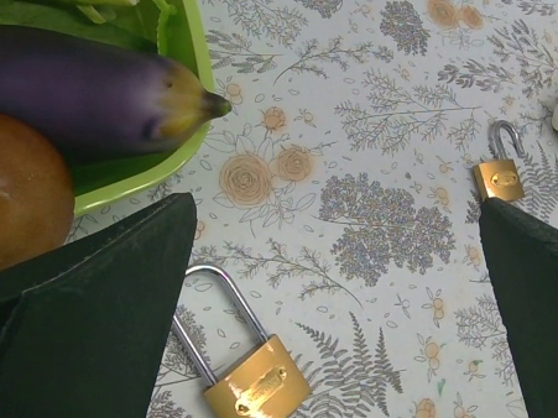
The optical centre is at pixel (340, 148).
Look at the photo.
1. the fingertips are the origin. camera axes are x right, y down, z forward. where is the padlock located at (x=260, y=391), in centimeters?
-4.9, 13.4, 15.1
2. What would the camera-frame (x right, y down, z forward) coordinates of the purple eggplant be, in centimeters, if you shifted the origin to the gripper's fingertips?
-10.9, -4.0, 7.6
